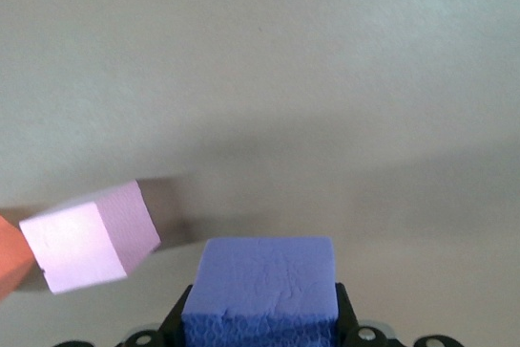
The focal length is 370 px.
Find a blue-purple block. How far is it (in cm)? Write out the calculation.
Position in the image: (260, 315)
Endpoints: (182, 315), (337, 314)
Size in pixels = √((337 − 182)² + (315 − 314)²) = 155 px
Real size ≈ 5.3 cm
Distance from the camera = focal length × real size ÷ size in pixels = 370 × 5.3 ÷ 155 = 12.7 cm
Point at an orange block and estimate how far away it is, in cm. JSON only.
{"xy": [7, 252], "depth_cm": 30.9}
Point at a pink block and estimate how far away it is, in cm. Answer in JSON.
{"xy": [92, 239], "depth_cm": 26.3}
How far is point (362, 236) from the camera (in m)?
0.306
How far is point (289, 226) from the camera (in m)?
0.309
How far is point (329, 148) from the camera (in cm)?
29.1
